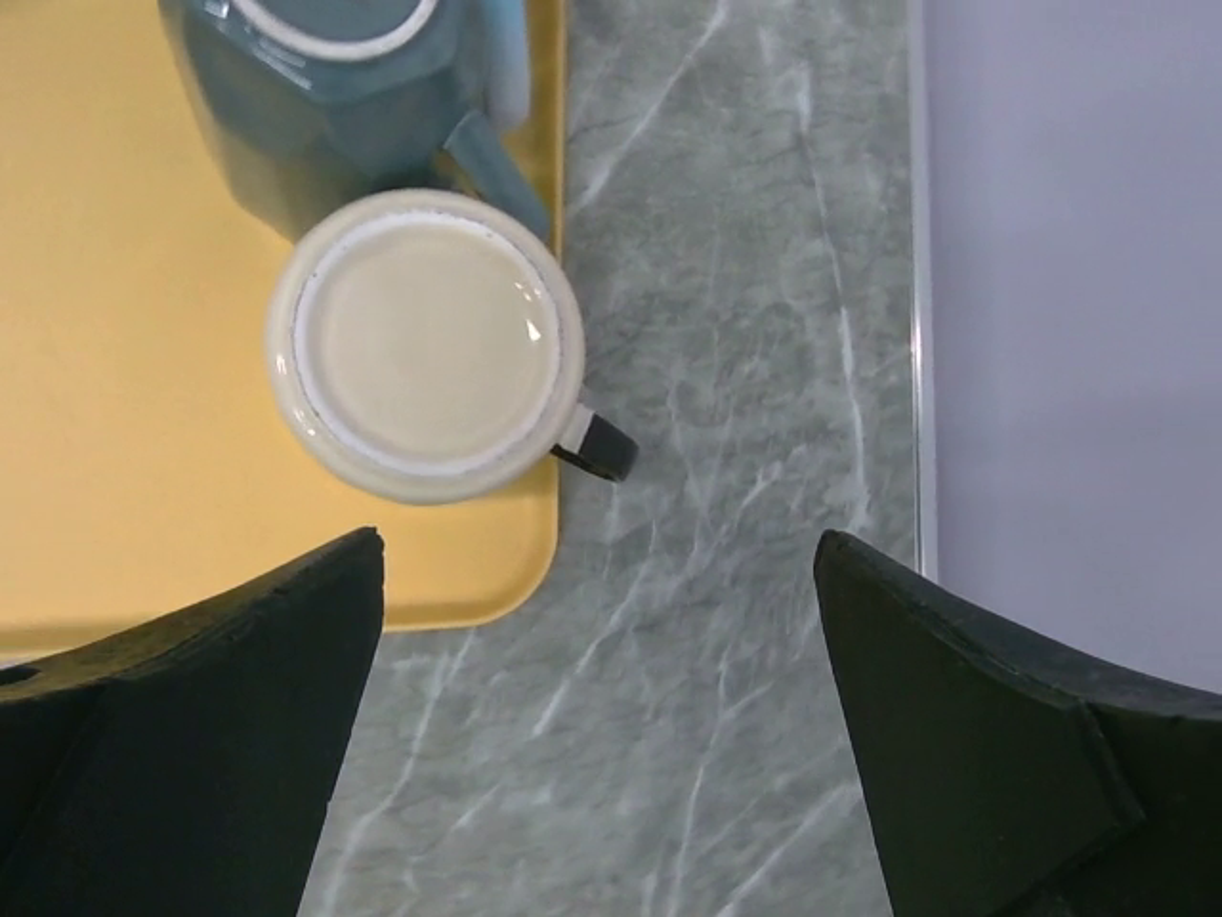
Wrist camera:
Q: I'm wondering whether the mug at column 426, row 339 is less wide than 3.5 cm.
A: No
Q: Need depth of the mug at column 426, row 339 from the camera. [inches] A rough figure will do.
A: 8 in
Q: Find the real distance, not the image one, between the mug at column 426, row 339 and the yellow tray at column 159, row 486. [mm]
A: 124 mm
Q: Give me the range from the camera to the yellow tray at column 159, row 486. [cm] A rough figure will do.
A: 25 cm
